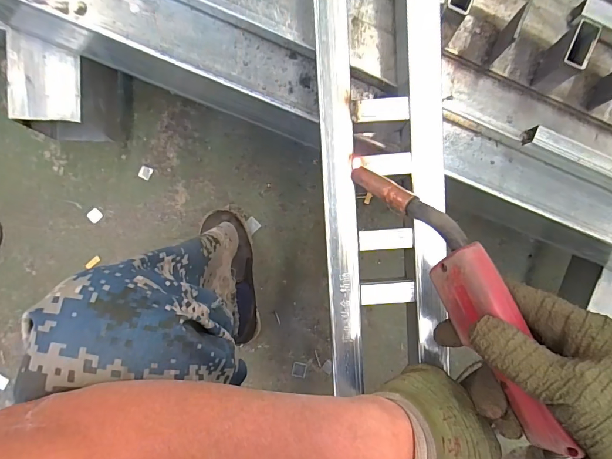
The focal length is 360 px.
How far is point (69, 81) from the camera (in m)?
0.482
